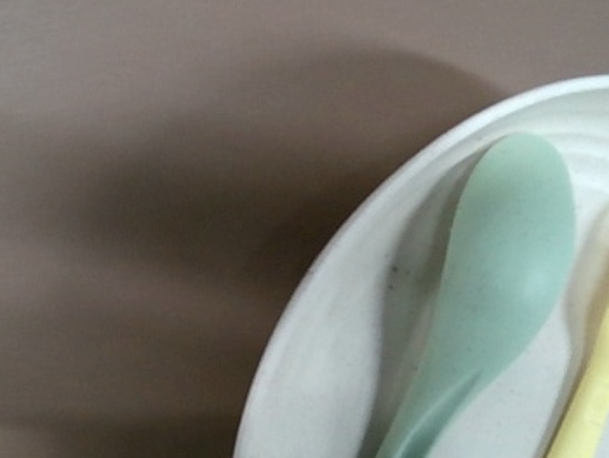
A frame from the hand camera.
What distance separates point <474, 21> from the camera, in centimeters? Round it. Approx. 22 cm
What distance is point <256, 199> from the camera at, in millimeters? Approx. 210 mm
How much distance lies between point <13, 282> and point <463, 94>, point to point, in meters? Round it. Approx. 0.15 m
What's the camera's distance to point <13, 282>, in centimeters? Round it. Approx. 19 cm
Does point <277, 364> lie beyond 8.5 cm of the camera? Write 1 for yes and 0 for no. 1
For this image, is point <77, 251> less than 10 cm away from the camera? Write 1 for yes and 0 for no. 0
